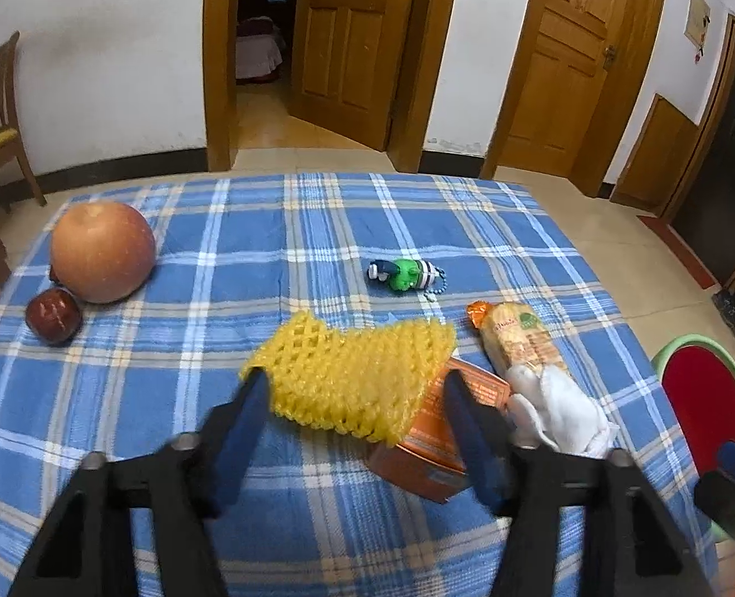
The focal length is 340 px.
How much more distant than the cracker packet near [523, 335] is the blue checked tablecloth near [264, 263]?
1.7 inches
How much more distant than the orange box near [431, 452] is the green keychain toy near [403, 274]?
4.0 inches
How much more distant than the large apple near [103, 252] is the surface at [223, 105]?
39.6 inches
